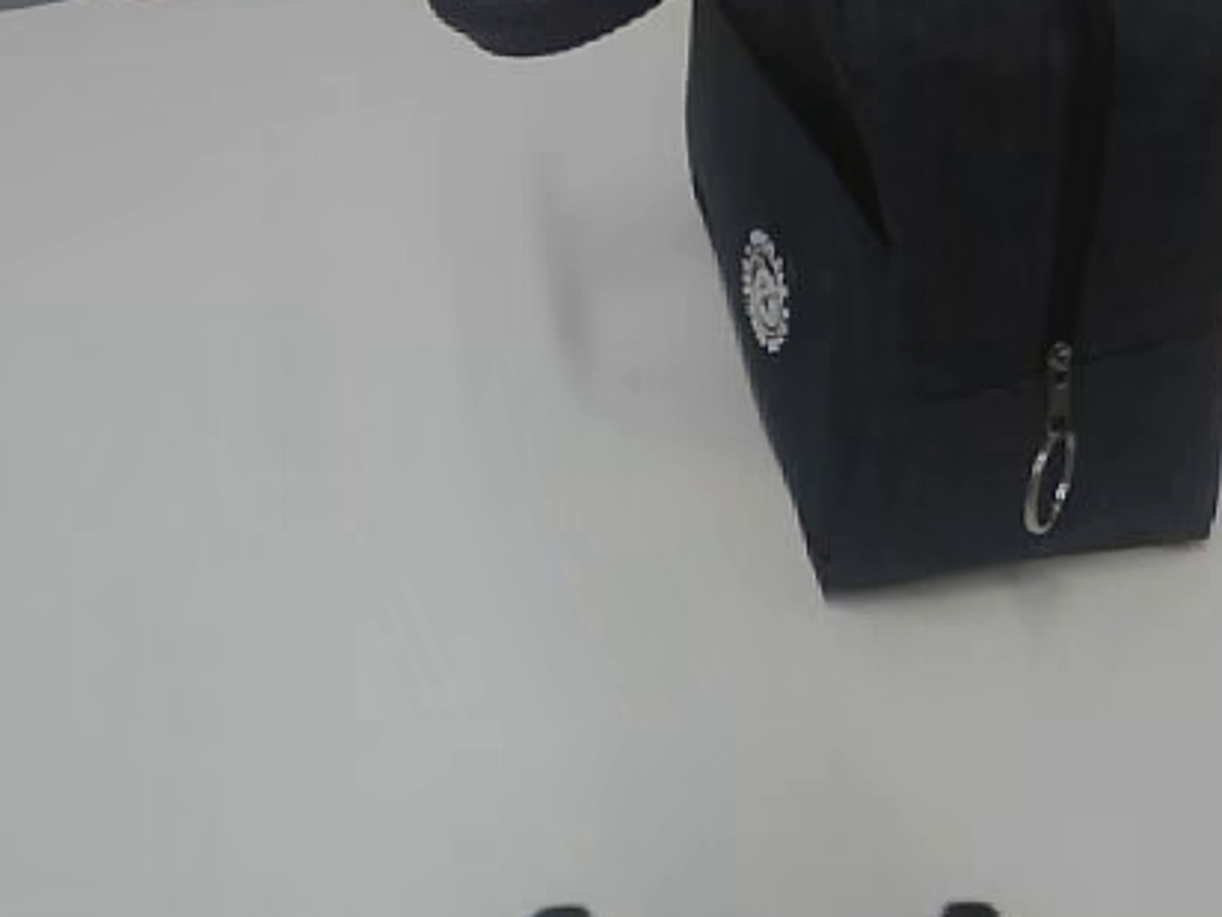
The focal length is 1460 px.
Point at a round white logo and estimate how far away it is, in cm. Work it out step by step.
Pixel: (766, 274)
Edge pixels: (760, 232), (770, 351)
Apparent span = √((770 - 760)² + (351 - 232)²) = 119 px
Actual span ≈ 3.3 cm
Distance = focal length · actual span / apparent span = 1460 · 3.3 / 119 = 40.5 cm
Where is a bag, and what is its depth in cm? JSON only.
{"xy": [983, 176], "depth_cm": 31.3}
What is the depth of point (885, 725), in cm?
39.3
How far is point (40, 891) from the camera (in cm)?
36.7
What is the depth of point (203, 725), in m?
0.396
